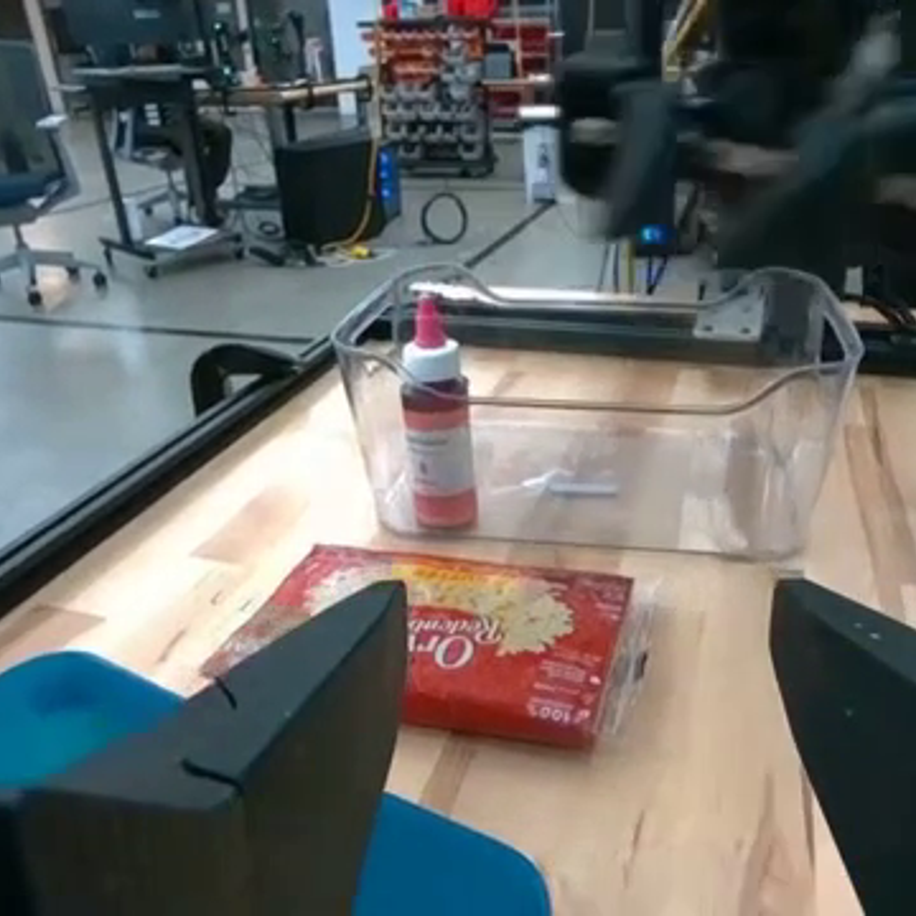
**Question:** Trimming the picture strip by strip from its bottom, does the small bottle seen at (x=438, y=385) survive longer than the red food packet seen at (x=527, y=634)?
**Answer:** yes

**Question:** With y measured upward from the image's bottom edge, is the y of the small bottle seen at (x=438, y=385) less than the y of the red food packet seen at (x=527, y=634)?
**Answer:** no

